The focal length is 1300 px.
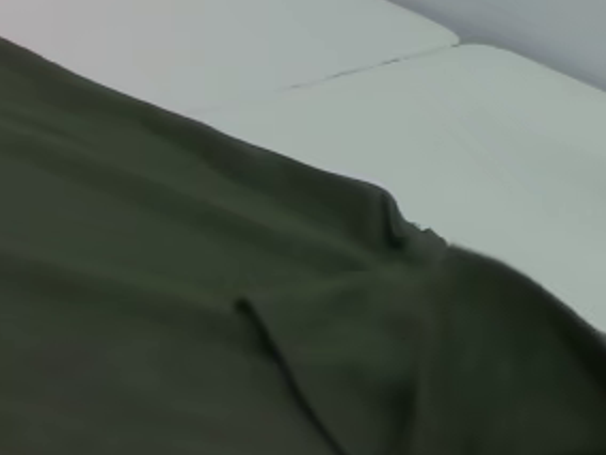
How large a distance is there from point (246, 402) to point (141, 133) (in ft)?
0.628

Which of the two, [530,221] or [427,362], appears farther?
[530,221]

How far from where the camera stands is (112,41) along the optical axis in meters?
0.679

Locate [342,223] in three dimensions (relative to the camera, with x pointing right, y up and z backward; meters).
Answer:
(0.016, 0.002, -0.523)

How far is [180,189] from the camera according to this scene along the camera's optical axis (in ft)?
1.714

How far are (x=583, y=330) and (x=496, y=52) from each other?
426mm

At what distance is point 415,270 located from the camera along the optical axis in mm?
491

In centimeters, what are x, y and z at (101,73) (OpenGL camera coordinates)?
(-9.7, 7.5, -63.5)

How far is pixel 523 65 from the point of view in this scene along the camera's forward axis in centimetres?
84.3

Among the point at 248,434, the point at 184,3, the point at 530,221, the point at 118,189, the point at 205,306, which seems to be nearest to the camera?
the point at 248,434

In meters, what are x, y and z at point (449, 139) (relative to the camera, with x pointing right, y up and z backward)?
(0.077, 0.046, -0.677)

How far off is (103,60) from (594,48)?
1.139 feet

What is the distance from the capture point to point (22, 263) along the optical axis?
442 millimetres

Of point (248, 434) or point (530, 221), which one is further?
point (530, 221)

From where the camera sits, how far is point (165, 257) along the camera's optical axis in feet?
1.543

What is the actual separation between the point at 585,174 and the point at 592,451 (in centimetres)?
29.3

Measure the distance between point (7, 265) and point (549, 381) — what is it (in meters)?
0.186

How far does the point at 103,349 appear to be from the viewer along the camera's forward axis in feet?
1.345

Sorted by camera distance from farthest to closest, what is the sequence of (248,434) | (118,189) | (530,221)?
(530,221), (118,189), (248,434)

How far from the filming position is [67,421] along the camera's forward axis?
374 millimetres

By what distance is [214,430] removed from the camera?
1.269ft

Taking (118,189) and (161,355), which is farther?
(118,189)

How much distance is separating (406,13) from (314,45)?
0.463ft
